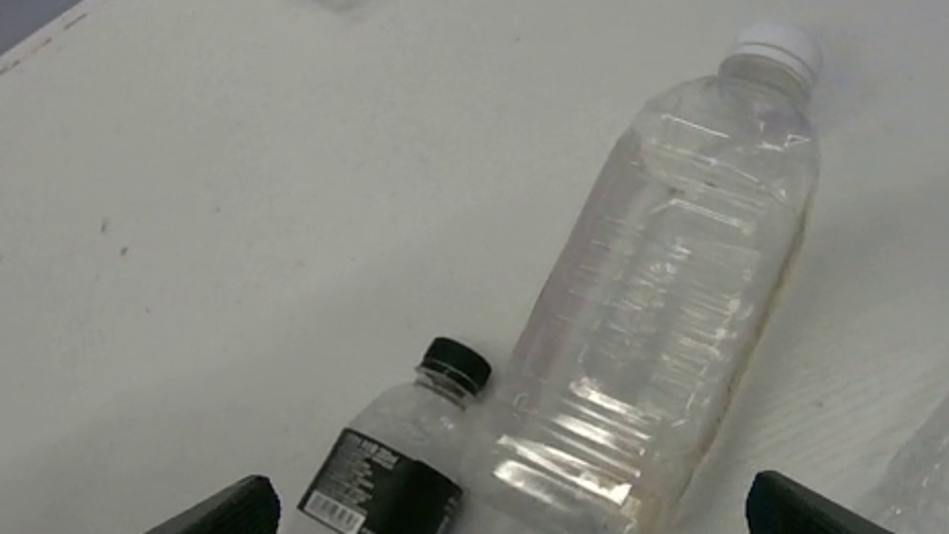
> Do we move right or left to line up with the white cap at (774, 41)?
The white cap at (774, 41) is positioned to the gripper's right.
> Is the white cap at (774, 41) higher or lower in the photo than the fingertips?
The white cap at (774, 41) is higher in the photo.
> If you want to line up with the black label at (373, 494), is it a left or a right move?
Relative to the end effector, the black label at (373, 494) falls on the left.
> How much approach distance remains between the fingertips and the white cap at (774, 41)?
The axial distance from the jaws to the white cap at (774, 41) is 0.24 metres.
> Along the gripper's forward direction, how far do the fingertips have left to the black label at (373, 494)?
Moving straight along its axis, the tool tip reaches the level of the black label at (373, 494) after 0.10 metres.
